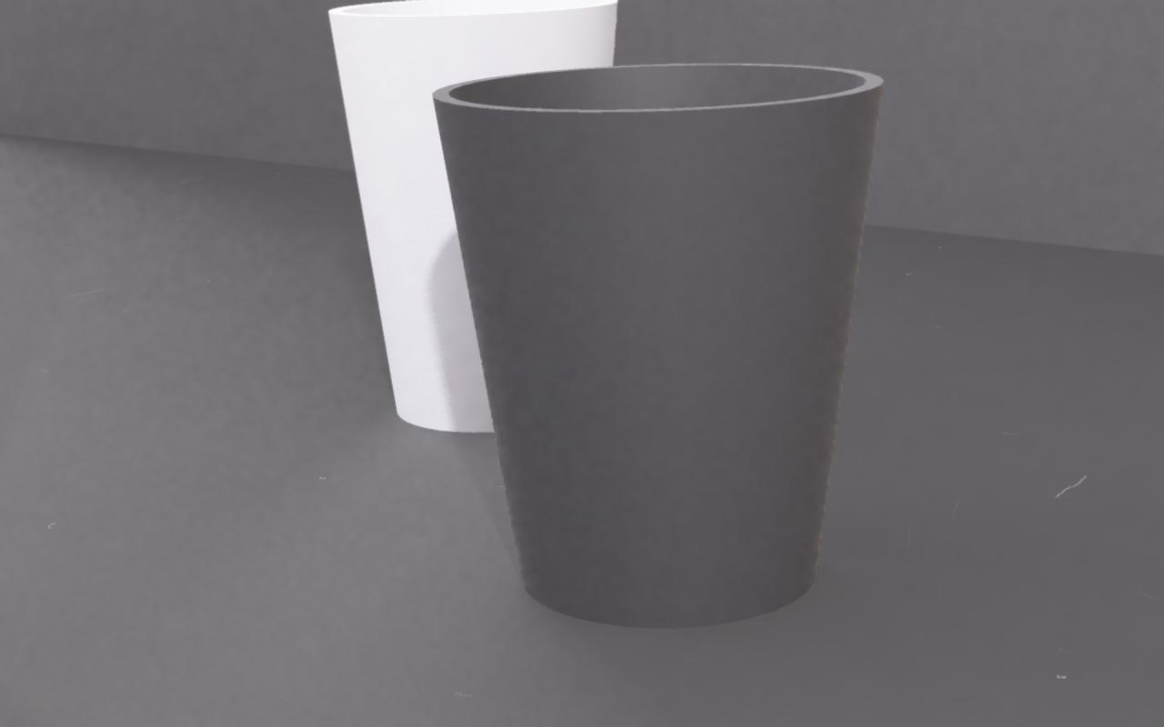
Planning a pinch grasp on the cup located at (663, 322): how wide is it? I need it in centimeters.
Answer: 6.6
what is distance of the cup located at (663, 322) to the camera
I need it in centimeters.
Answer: 30.9
